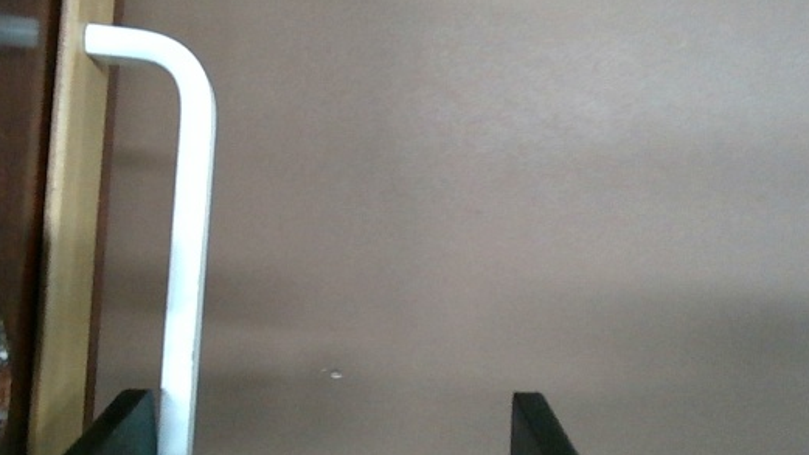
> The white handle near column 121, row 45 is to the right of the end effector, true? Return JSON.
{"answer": false}
